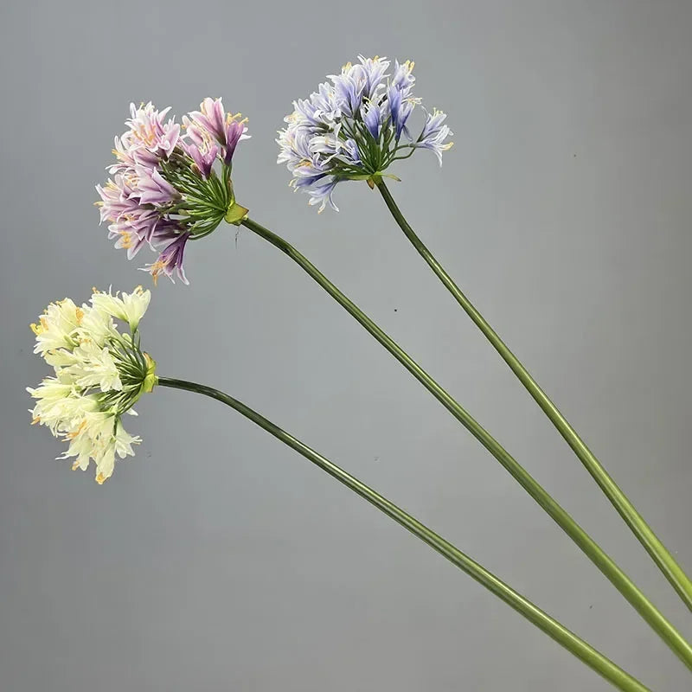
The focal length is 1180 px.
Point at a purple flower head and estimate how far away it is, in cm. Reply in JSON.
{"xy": [170, 182], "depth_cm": 69.6}
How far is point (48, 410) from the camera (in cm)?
69.3
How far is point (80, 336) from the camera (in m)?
0.693
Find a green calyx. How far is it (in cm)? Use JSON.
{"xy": [149, 375], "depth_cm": 70.3}
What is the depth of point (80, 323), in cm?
70.7
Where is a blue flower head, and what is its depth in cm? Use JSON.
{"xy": [355, 128], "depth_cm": 74.2}
